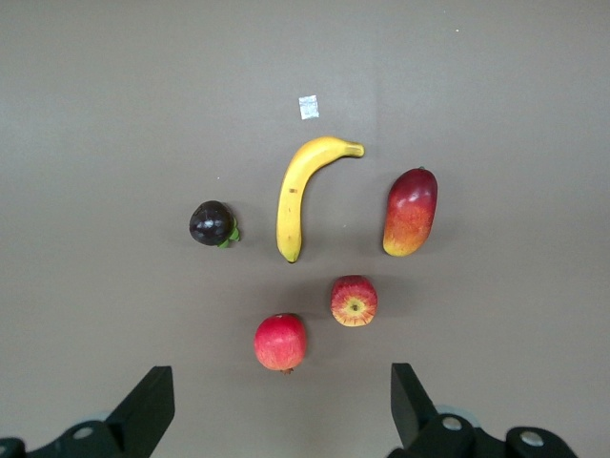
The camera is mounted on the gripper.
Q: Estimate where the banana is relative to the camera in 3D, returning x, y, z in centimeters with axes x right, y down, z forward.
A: [-1.0, -5.3, 50.0]
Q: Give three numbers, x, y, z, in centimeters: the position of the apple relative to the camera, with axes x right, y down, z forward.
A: [6.0, 9.1, 49.5]
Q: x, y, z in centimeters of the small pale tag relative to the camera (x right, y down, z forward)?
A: [-0.1, -17.2, 50.8]
